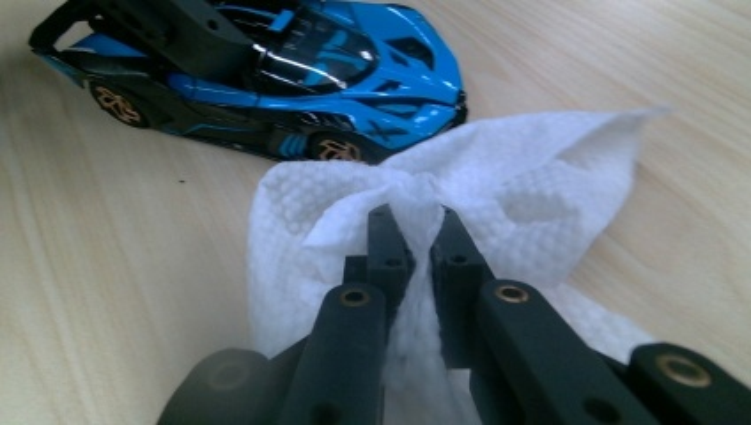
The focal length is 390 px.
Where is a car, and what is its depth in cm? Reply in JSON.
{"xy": [325, 78], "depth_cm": 12.5}
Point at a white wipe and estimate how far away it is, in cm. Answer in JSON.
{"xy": [528, 172], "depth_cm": 9.9}
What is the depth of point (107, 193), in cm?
13.5
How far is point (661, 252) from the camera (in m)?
0.112
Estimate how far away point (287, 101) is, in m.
0.120
